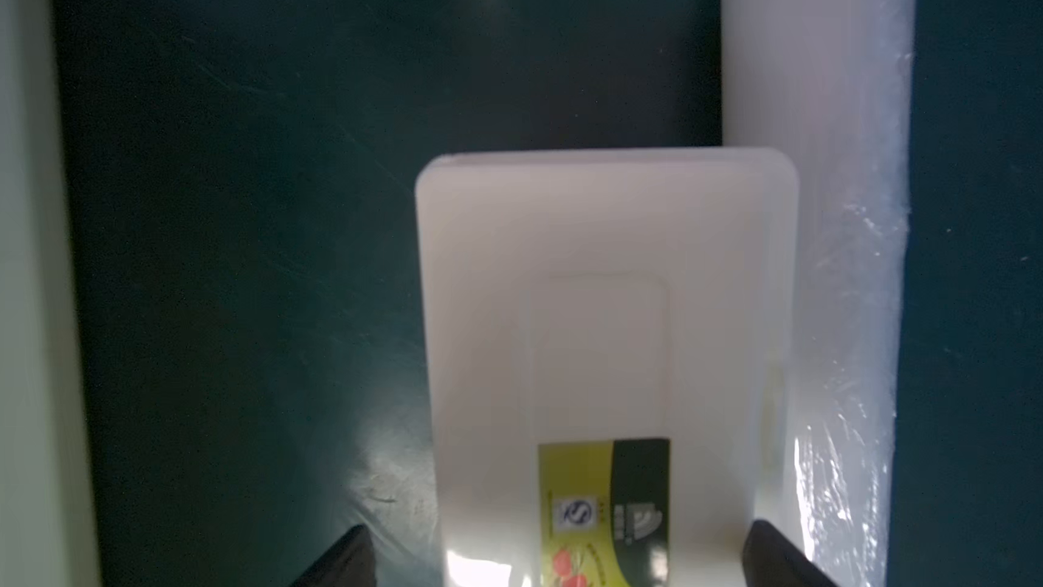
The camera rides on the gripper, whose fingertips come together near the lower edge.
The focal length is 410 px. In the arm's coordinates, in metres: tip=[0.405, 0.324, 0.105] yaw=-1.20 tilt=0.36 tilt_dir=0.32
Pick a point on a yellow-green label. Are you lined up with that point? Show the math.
Yellow-green label: pixel (604, 481)
Spot straight below the gripper: (550, 558)
Gap right in the image ≈ 0.012 m
Gap up in the image ≈ 0.018 m
Image right, in the arm's axes = (cos(yaw), sin(yaw)) = (cos(-1.20), sin(-1.20)) = (0.362, -0.932)
Image up, in the arm's axes = (-sin(yaw), cos(yaw)) = (0.932, 0.362)
Move = gap right × image right + gap up × image up = 0.012 × (0.362, -0.932) + 0.018 × (0.932, 0.362) = (0.021, -0.005) m
Target = tip + move = (0.405, 0.324) + (0.021, -0.005) = (0.426, 0.319) m
Distance to move = √(0.021² + (-0.005)²) = 0.022 m
Lined up (within 0.02 m)? 0.022 ≥ 0.02, so no
